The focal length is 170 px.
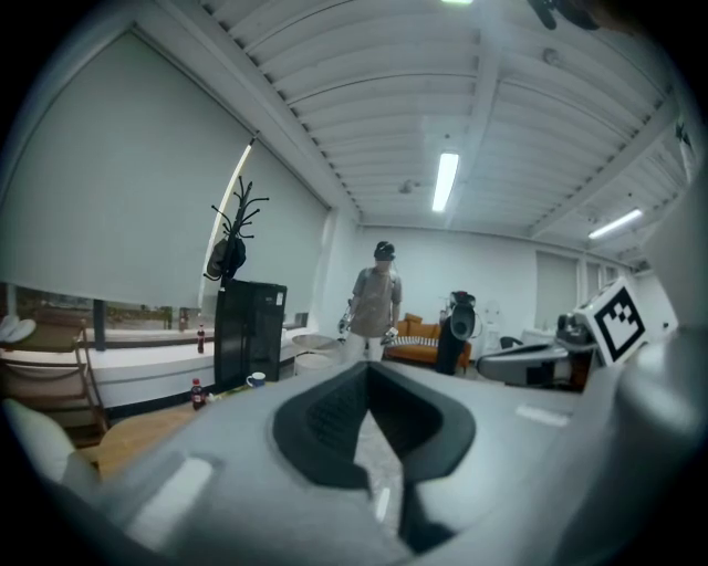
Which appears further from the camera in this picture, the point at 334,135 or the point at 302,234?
the point at 302,234

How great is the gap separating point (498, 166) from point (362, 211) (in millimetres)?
2607

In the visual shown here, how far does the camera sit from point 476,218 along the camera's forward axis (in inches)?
106.29

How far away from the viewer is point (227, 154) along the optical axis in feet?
3.463

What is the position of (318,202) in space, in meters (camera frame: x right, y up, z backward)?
(-0.698, 1.223, -2.525)

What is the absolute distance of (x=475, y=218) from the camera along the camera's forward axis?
270.5 centimetres

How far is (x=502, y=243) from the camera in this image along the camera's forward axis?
2679 millimetres

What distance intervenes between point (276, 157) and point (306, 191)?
2.277 feet

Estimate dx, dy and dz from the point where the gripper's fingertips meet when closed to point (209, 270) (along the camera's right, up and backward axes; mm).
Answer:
(-1024, 107, -786)

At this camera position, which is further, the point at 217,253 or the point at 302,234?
the point at 302,234

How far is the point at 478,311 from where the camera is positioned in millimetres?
2669

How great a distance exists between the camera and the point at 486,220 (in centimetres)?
266.0

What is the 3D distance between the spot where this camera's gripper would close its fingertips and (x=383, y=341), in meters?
1.506

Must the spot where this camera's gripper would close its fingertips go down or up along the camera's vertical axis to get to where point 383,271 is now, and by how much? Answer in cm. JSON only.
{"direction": "up", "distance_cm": 11.7}

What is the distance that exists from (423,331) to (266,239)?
2878 mm

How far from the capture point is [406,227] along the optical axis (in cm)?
336.8

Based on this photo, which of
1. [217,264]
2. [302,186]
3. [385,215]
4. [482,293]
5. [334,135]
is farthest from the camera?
[385,215]

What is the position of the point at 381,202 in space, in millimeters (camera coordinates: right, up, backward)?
(376, 1432, -2997)

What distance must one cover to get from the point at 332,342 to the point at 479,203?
3.054 meters

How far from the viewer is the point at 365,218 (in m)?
3.563

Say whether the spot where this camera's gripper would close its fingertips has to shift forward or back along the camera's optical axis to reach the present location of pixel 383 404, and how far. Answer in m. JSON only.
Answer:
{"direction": "back", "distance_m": 0.026}

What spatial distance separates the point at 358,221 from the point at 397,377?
3.702 m

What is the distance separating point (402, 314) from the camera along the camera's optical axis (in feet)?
10.258

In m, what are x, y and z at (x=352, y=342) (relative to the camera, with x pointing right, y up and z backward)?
(-0.084, -0.611, -1.533)

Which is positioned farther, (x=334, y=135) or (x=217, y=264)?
(x=334, y=135)

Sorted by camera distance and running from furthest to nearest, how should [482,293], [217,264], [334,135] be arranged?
[482,293], [334,135], [217,264]

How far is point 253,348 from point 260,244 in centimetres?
109.8
